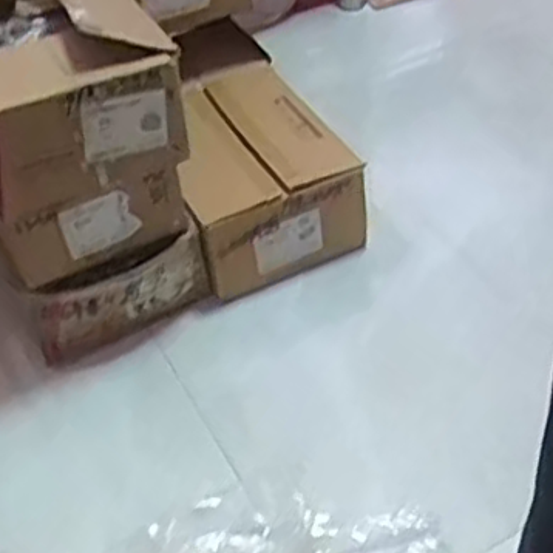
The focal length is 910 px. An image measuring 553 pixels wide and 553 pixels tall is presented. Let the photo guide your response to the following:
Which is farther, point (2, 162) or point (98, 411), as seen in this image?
point (98, 411)

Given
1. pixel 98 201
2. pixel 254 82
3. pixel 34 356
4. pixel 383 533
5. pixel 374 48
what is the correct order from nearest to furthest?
pixel 383 533 < pixel 98 201 < pixel 34 356 < pixel 254 82 < pixel 374 48

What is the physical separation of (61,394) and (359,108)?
1076mm

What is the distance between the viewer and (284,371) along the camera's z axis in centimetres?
105.1

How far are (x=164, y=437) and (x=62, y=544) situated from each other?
15.8 cm

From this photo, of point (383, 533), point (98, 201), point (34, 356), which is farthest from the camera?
point (34, 356)

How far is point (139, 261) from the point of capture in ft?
3.584

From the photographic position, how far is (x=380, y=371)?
100.5 centimetres

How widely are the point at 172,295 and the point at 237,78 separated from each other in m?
0.371

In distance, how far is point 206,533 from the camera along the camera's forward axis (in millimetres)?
842

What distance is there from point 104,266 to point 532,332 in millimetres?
494

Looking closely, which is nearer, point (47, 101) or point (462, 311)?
point (47, 101)

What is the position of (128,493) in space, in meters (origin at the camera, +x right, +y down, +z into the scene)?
(-0.165, 0.243, 1.025)

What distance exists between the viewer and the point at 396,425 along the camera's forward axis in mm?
978

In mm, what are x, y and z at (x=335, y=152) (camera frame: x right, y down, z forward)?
(80, -167, 1211)

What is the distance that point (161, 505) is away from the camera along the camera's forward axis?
100.2 cm

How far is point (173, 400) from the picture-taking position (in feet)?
3.573

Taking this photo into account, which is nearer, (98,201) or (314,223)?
(98,201)

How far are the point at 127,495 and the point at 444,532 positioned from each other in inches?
14.01

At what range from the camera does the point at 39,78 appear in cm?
92.2

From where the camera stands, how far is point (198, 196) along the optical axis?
1.215 meters

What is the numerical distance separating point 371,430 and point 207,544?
0.782 feet

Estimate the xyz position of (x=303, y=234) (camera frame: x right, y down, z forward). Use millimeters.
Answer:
(35, -55, 1169)
